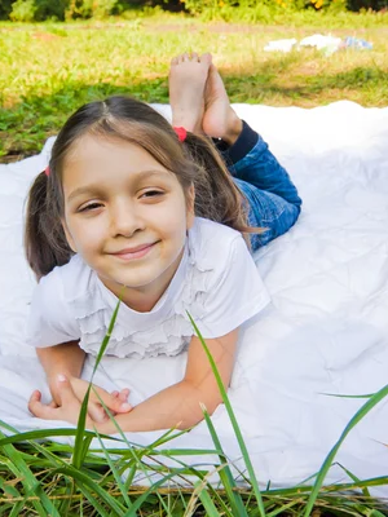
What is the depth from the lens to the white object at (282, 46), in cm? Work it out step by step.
Edges: (264, 46), (296, 45)
Real size across the view ~ 9.8 cm
Size in the image = sqrt((296 - 264)**2 + (46 - 45)**2) = 32 px
Focal length ~ 750 px
Distance = focal length * real size / size in the image = 750 * 9.8 / 32 = 229.7 cm
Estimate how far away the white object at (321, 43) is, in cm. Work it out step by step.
Edges: (302, 38), (339, 49)
Real size across the view ~ 11.2 cm
Size in the image = sqrt((339 - 302)**2 + (49 - 38)**2) = 39 px
Distance = focal length * real size / size in the image = 750 * 11.2 / 39 = 215.4 cm
